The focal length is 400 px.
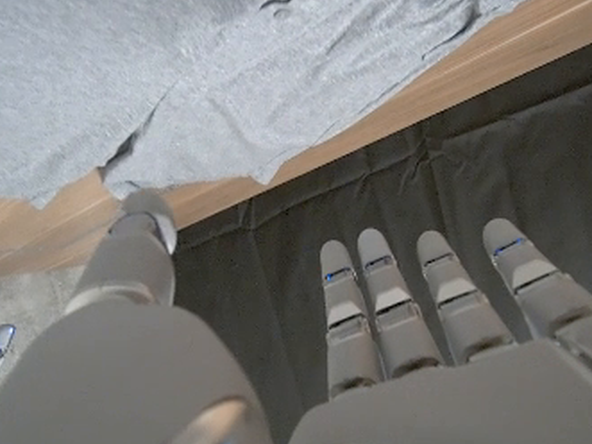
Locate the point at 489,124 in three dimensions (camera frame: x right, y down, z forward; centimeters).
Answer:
(31.4, -14.1, 66.1)

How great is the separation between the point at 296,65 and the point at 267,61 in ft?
0.097

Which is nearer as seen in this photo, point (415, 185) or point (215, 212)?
point (415, 185)

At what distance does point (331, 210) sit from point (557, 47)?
0.416 metres

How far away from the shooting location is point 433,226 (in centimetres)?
69.5

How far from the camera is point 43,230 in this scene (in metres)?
0.654

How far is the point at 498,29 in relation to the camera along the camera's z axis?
0.463m

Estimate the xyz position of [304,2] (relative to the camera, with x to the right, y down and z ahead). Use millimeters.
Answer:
(7, -136, 295)

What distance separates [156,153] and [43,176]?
120mm

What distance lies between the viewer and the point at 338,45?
0.355m

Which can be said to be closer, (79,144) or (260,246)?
(79,144)

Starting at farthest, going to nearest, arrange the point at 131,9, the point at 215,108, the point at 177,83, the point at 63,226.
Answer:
the point at 63,226 → the point at 215,108 → the point at 177,83 → the point at 131,9

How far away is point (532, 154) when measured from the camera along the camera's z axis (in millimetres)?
628

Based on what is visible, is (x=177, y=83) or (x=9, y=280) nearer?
(x=177, y=83)

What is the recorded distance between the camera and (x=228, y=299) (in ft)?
3.026

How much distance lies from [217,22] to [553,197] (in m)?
0.559

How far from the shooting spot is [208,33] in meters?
0.302

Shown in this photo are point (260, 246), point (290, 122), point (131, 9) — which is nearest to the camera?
point (131, 9)

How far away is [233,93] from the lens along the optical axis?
1.293 ft

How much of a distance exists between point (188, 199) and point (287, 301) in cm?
28.2

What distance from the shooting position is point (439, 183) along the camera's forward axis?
0.695 meters

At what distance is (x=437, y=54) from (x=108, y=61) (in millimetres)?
285

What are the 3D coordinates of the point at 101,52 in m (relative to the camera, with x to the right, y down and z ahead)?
(-0.132, -0.103, 0.290)
